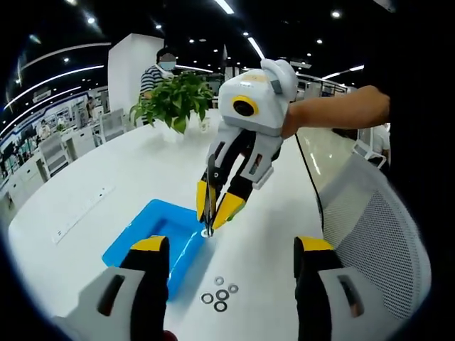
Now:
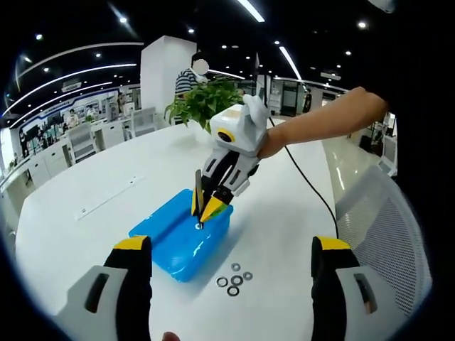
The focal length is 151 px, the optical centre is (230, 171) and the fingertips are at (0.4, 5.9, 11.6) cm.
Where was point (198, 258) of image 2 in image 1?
[179, 274]
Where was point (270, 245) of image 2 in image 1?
[253, 251]
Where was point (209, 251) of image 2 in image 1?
[189, 265]
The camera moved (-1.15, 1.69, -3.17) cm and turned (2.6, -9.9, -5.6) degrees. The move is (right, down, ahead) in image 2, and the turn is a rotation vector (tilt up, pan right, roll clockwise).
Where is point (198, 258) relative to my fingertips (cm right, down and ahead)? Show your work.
In image 1: (179, 274)
Lens distortion: too large to triangulate
Depth by eye ≈ 19.9 cm
Right of the camera ≈ -4.9 cm
Down from the camera ≈ 13.3 cm
From the fingertips = (right, down, depth) - fingertips = (-4.9, 13.3, 19.9) - (0.4, 5.9, 11.6) = (-5.3, 7.4, 8.3) cm
Between the fingers? no
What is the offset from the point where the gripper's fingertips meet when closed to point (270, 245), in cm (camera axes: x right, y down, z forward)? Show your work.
In image 1: (253, 251)
Lens distortion: large, but it has little effect on this depth
Without the rotation = (253, 251) rotated by (-2.6, 9.9, 5.6) degrees = (273, 267)
Shift in y = 267 - 245 = 22 px
Pixels from centre = 267 - 171 = 96 px
Depth = (focal length × move down - pixels from centre × move ahead) / shift = (151 × 1.69 - 96 × (-3.17)) / 22 = (255.19 - (-304.32)) / 22 = 559.51 / 22 = 25.4 cm
Right of the camera ≈ 7.6 cm
Down from the camera ≈ 14.1 cm
From the fingertips = (right, down, depth) - fingertips = (7.6, 14.1, 25.4) - (0.4, 5.9, 11.6) = (7.2, 8.2, 13.8) cm
Between the fingers? no
